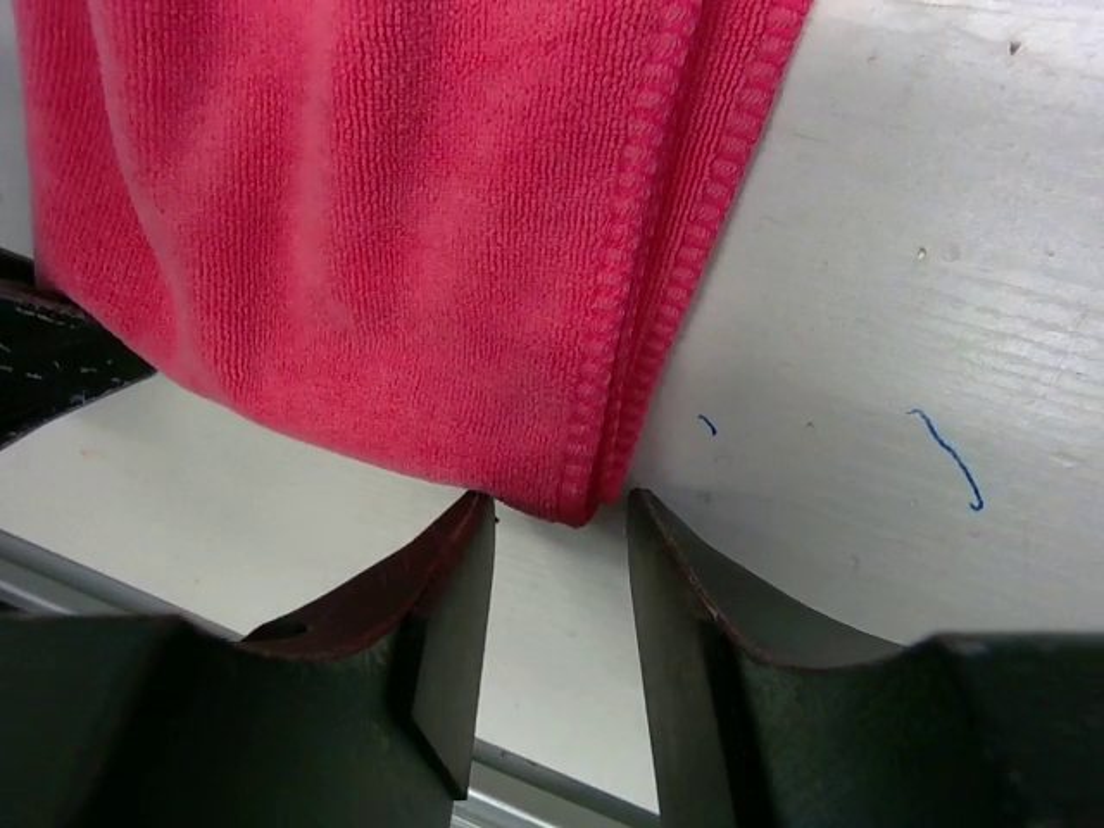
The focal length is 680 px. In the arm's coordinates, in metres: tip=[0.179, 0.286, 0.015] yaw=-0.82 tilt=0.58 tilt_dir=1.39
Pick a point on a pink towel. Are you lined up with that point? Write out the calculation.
Pink towel: pixel (404, 228)
Going straight down, the gripper lands at: (559, 506)
Error right in the image ≈ -0.028 m
Error up in the image ≈ 0.060 m
Image right, in the arm's axes = (cos(yaw), sin(yaw)) = (cos(-0.82), sin(-0.82)) = (0.682, -0.731)
Image up, in the arm's axes = (-sin(yaw), cos(yaw)) = (0.731, 0.682)
Move = error right × image right + error up × image up = -0.028 × (0.682, -0.731) + 0.060 × (0.731, 0.682) = (0.025, 0.061) m
Goal = tip + move = (0.179, 0.286) + (0.025, 0.061) = (0.204, 0.347) m
Distance to move = √(0.025² + 0.061²) = 0.066 m
Lined up (within 0.02 m)? 0.066 ≥ 0.02, so no
